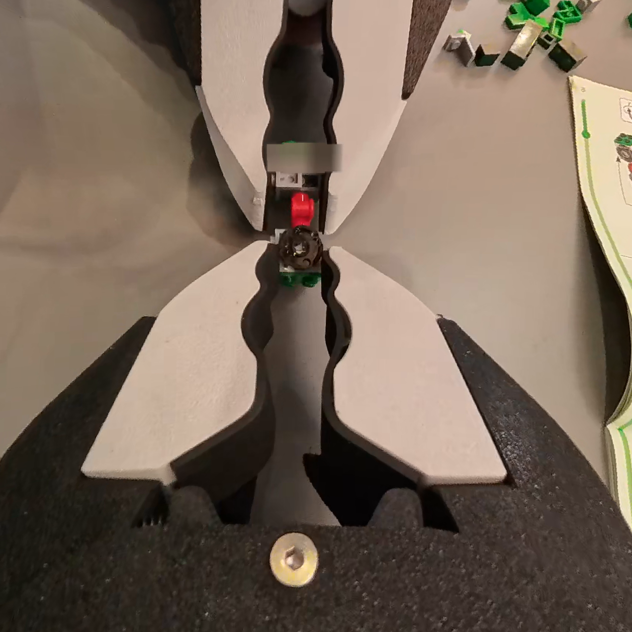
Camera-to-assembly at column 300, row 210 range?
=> 0.144 m.
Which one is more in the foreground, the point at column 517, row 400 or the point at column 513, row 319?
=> The point at column 517, row 400.
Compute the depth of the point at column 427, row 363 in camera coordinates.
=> 0.085 m.
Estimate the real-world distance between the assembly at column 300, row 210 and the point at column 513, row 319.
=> 0.106 m.
